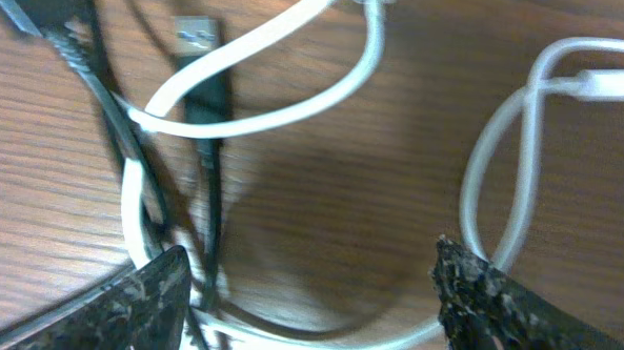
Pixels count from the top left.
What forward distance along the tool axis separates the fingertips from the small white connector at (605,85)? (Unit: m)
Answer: about 0.048 m
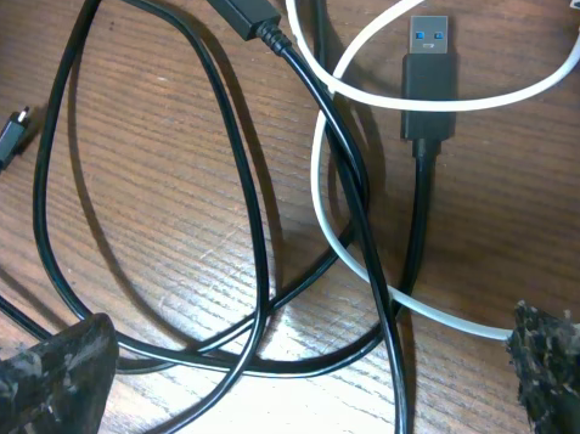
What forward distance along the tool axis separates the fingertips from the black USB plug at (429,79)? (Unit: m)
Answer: about 0.062 m
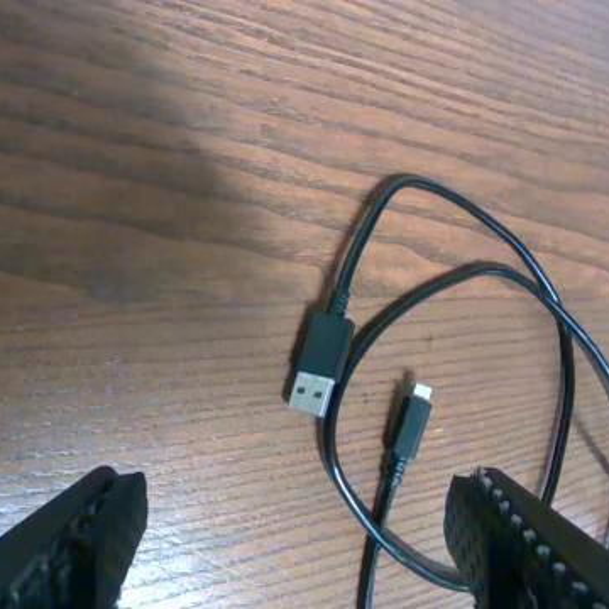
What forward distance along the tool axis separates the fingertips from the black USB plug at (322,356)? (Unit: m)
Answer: about 0.085 m
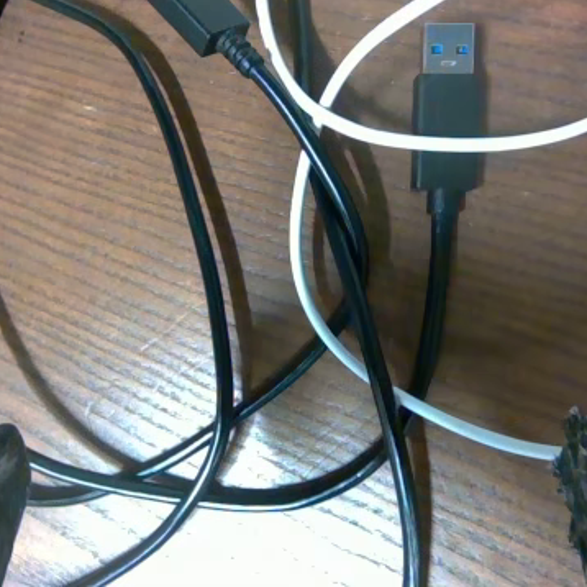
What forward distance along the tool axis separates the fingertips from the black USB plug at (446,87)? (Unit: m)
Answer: about 0.064 m
